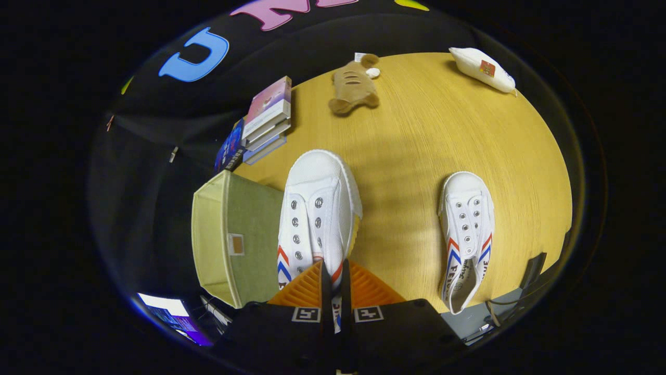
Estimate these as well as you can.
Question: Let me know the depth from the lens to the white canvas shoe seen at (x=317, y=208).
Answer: Roughly 14.5 cm from the viewpoint.

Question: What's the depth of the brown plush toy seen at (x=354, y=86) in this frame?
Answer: The brown plush toy seen at (x=354, y=86) sits about 32.2 cm away.

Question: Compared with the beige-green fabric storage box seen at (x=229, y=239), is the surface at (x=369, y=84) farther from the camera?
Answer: yes

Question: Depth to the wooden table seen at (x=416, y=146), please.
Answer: 28.7 cm from the camera.

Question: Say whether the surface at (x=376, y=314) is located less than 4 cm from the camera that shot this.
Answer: no

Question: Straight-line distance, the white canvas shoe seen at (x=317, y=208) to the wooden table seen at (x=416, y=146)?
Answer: Straight line: 24.9 cm.

